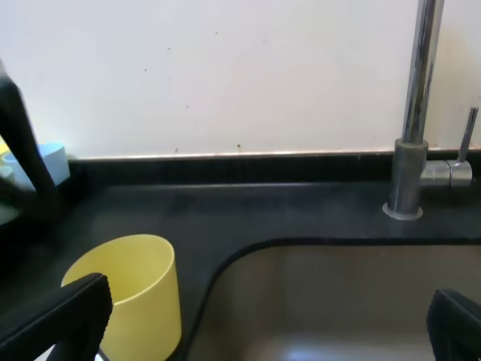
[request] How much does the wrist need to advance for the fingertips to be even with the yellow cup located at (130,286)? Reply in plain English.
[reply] About 0.098 m along the axis.
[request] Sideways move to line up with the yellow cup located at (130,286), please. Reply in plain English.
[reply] Roughly 0.120 m left for the yellow cup located at (130,286).
